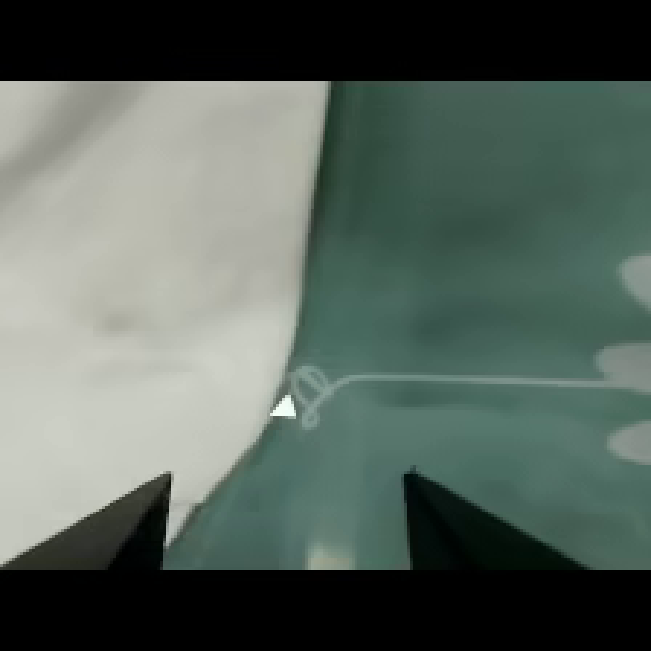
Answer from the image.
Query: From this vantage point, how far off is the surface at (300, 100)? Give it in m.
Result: 0.160 metres
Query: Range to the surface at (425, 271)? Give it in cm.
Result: 17.1 centimetres
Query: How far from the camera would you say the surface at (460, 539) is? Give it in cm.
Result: 15.2 centimetres
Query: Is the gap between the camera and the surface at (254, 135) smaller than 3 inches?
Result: nope
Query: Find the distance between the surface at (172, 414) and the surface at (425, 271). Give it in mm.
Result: 112 millimetres
